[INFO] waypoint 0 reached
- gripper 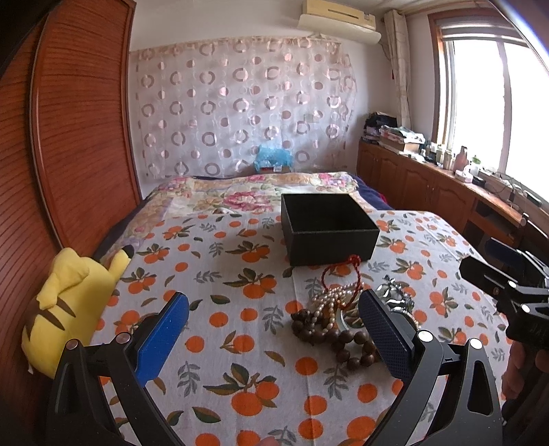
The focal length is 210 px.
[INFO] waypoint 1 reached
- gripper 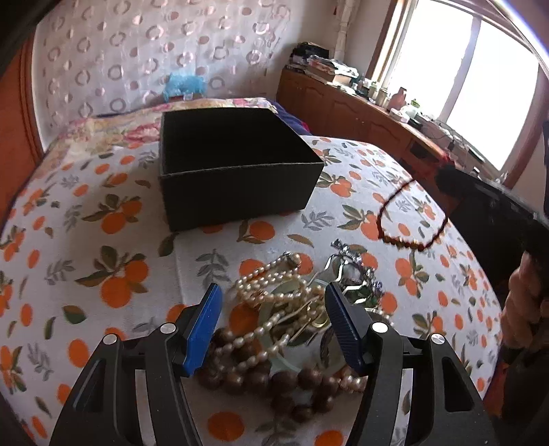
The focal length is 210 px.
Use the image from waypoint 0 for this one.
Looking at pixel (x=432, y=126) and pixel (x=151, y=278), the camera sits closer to pixel (x=151, y=278).
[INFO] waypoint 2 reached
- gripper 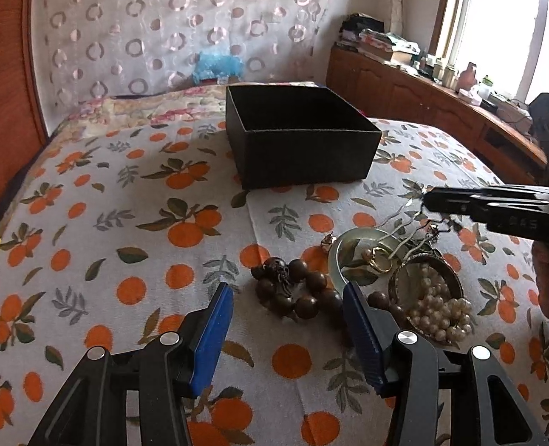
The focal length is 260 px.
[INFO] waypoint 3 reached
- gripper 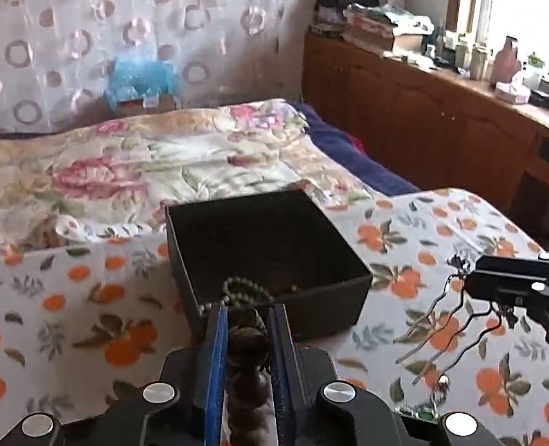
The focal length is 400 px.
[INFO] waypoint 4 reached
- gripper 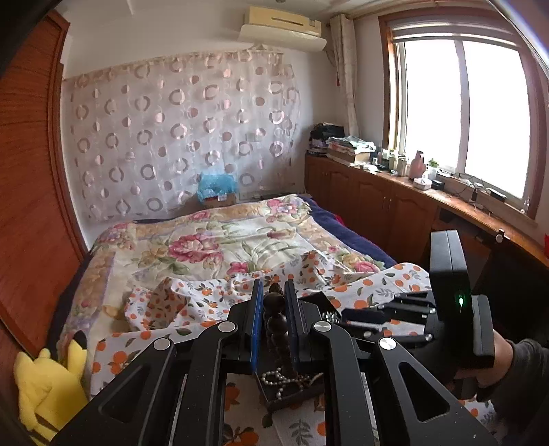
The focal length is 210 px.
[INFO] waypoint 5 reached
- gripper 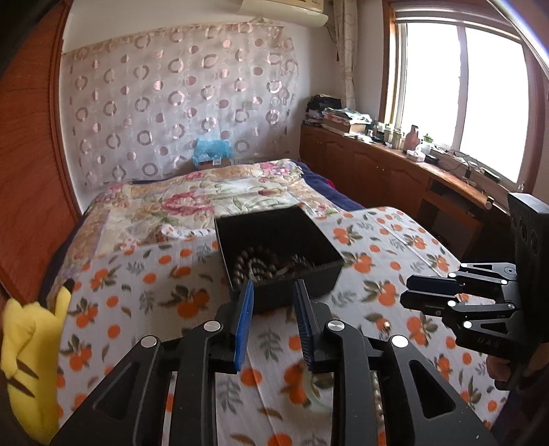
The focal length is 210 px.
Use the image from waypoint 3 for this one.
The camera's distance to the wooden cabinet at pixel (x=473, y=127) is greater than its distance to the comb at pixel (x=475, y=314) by 103.6 centimeters.
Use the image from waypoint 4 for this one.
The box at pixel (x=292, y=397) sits 16.7 centimeters from the camera.
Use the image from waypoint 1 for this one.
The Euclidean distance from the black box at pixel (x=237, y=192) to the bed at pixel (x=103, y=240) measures 12.2 centimeters.
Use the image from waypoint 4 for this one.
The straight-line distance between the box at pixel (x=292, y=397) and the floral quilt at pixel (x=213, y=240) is 97.0 centimeters.
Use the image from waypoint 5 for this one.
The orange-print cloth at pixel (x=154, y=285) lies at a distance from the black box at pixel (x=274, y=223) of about 19.4 centimeters.
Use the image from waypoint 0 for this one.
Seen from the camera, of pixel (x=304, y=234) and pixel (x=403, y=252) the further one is pixel (x=403, y=252).
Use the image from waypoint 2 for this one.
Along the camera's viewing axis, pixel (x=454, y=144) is 38.7 centimeters out.
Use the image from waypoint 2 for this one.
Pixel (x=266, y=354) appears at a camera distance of 13.0 centimeters.
